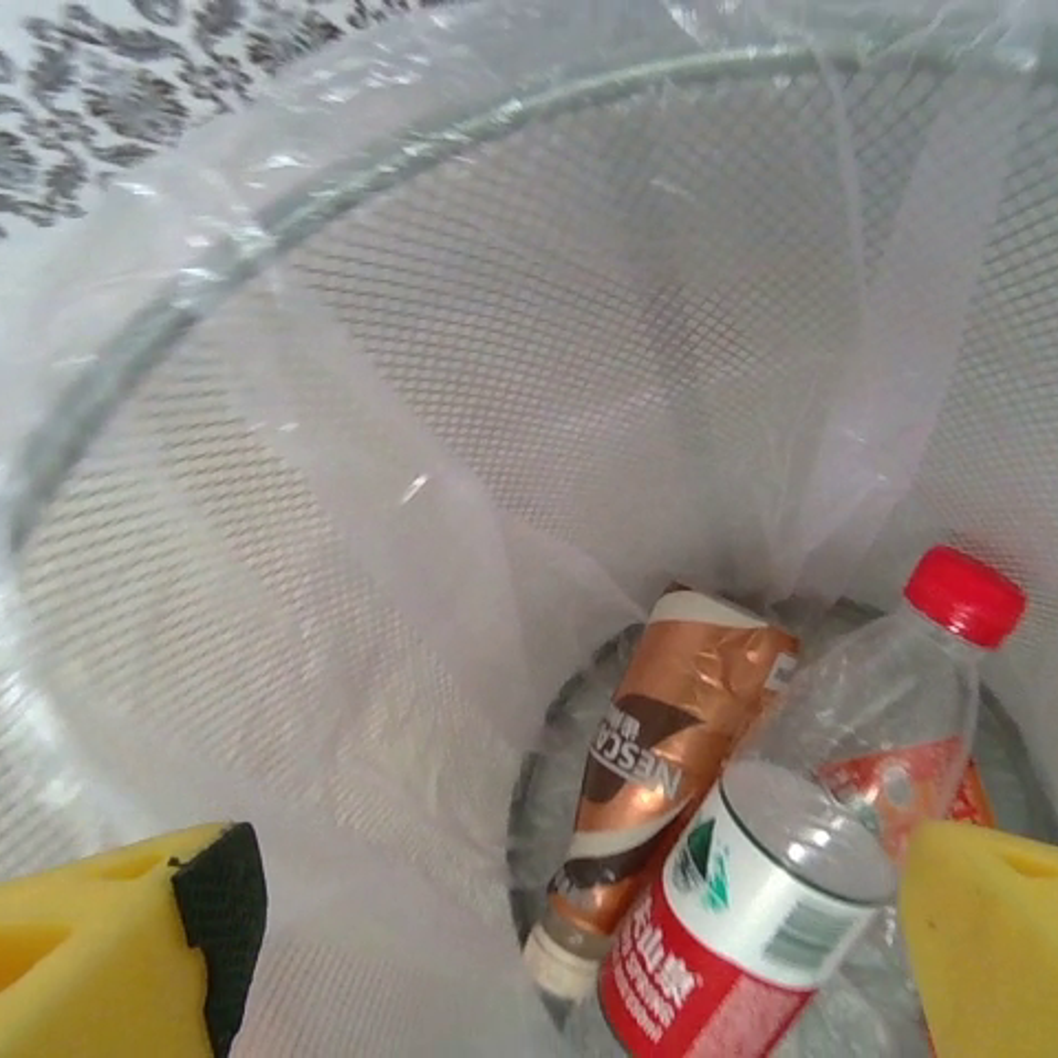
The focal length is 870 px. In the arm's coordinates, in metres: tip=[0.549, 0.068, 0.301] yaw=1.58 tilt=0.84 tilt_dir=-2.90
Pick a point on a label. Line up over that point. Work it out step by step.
Label: pixel (724, 948)
Spot straight below the gripper: (733, 864)
Error right in the picture ≈ -0.005 m
Error up in the picture ≈ -0.024 m
Picture right, in the arm's axes = (cos(yaw), sin(yaw)) = (cos(1.58), sin(1.58)) = (-0.009, 1.000)
Picture up, in the arm's axes = (-sin(yaw), cos(yaw)) = (-1.000, -0.009)
Move = error right * picture right + error up * picture up = -0.005 * (-0.009, 1.000) + (-0.024) * (-1.000, -0.009) = (0.024, -0.005) m
Goal = tip + move = (0.549, 0.068) + (0.024, -0.005) = (0.573, 0.063) m
Distance to move = sqrt(0.024^2 + (-0.005)^2) = 0.025 m
Lined up before the move (within 0.02 m)? 0.025 >= 0.02, so no
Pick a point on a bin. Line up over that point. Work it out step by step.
Bin: pixel (470, 342)
Spot straight below the gripper: (733, 864)
Error right in the picture ≈ -0.035 m
Error up in the picture ≈ 0.102 m
Picture right, in the arm's axes = (cos(yaw), sin(yaw)) = (cos(1.58), sin(1.58)) = (-0.009, 1.000)
Picture up, in the arm's axes = (-sin(yaw), cos(yaw)) = (-1.000, -0.009)
Move = error right * picture right + error up * picture up = -0.035 * (-0.009, 1.000) + 0.102 * (-1.000, -0.009) = (-0.102, -0.036) m
Goal = tip + move = (0.549, 0.068) + (-0.102, -0.036) = (0.447, 0.032) m
Distance to move = sqrt((-0.102)^2 + (-0.036)^2) = 0.108 m
Lined up before the move (within 0.02 m)? 0.108 >= 0.02, so no
